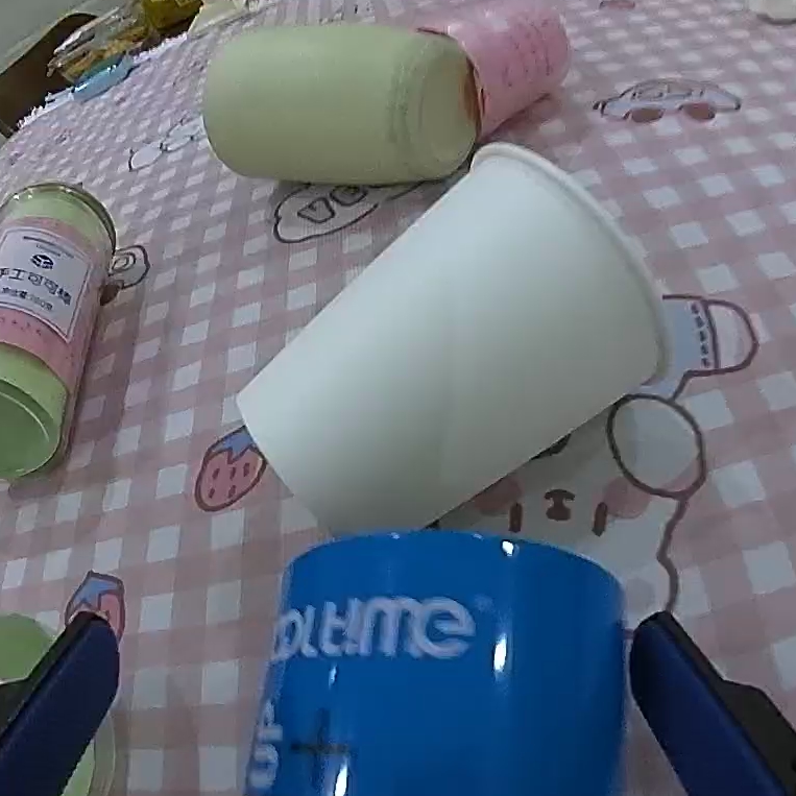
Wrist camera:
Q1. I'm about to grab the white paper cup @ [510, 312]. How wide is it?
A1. 5.9 cm

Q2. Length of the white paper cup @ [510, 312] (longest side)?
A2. 8.9 cm

